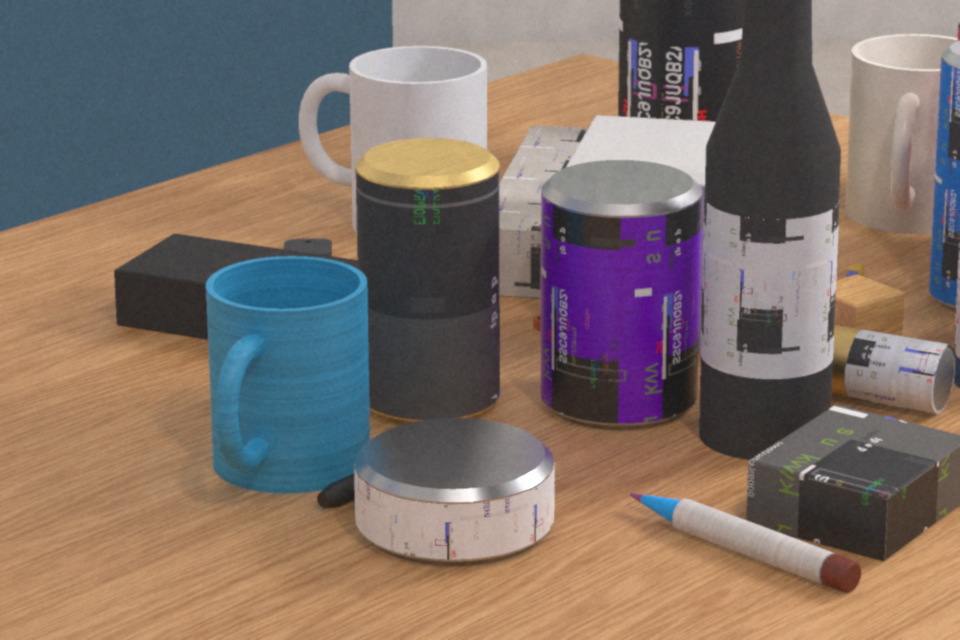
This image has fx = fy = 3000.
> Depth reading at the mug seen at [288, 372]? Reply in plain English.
Roughly 130 cm.
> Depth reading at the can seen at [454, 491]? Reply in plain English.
Roughly 124 cm.
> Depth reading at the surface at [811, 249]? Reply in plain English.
Roughly 132 cm.
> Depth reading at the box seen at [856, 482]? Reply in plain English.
Roughly 126 cm.
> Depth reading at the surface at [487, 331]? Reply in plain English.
Roughly 139 cm.
